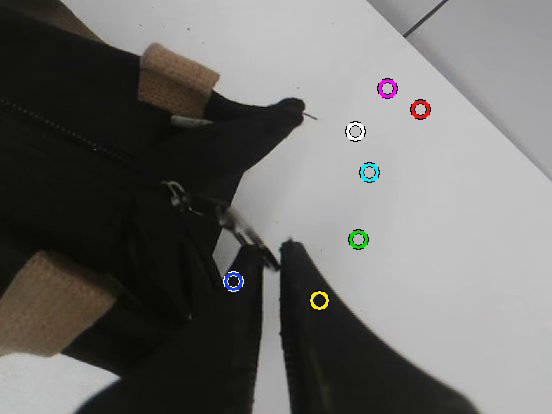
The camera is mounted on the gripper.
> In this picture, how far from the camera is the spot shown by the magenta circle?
Somewhere near 0.388 m.
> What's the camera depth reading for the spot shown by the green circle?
Maybe 0.354 m.
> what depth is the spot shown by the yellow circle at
It's 0.087 m away.
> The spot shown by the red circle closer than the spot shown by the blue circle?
no
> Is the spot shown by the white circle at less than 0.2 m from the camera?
no
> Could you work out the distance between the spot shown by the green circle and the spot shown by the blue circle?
roughly 0.271 m
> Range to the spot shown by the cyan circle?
The depth is 0.368 m.
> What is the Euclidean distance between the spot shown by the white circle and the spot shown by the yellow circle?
roughly 0.299 m
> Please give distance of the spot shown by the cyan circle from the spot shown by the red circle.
My estimate is 0.084 m.
